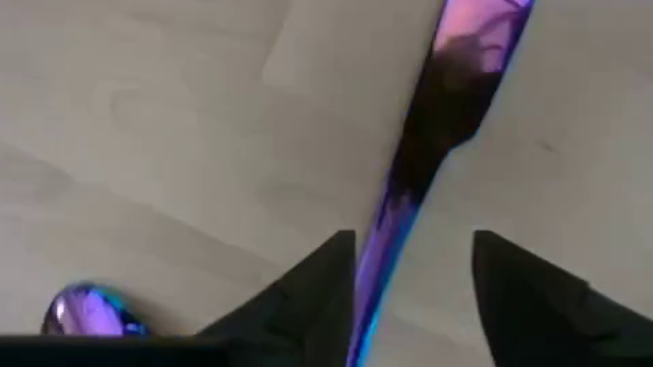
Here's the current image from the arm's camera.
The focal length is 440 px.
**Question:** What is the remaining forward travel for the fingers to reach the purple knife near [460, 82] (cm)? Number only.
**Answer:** 1.2

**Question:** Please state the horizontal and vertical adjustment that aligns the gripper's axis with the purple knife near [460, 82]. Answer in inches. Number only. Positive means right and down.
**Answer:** (0.4, -1.5)

